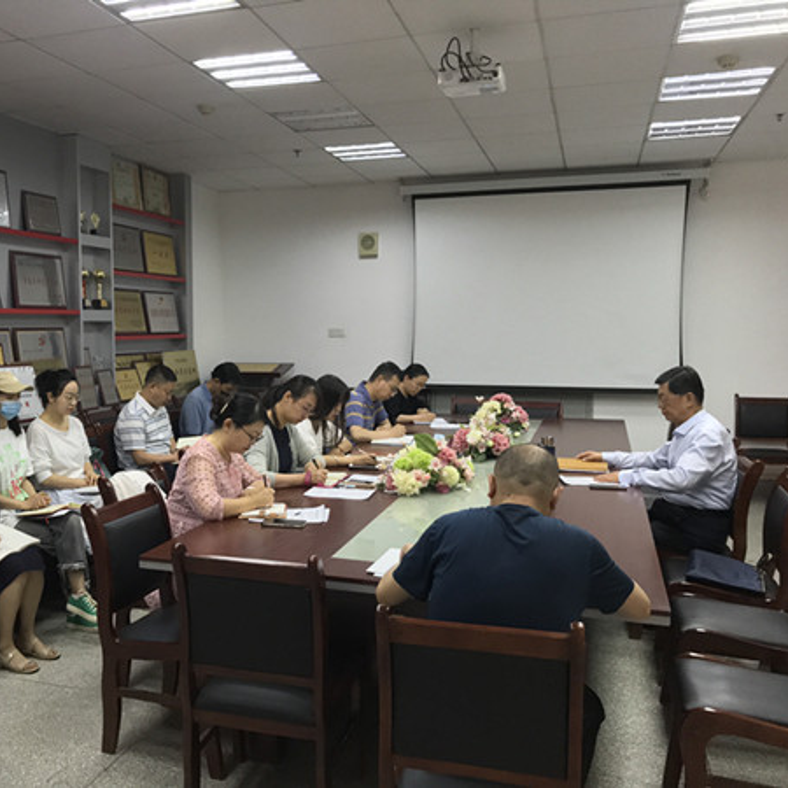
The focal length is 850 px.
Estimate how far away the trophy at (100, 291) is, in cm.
666.2
